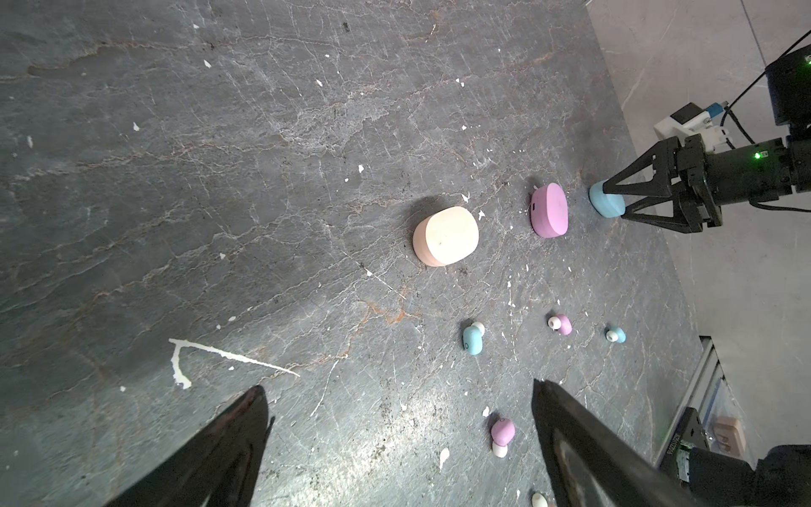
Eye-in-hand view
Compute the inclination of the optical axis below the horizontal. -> Approximately 57 deg
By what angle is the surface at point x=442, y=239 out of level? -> Approximately 4 deg
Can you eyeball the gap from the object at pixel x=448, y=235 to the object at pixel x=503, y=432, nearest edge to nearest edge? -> Approximately 13.4 cm
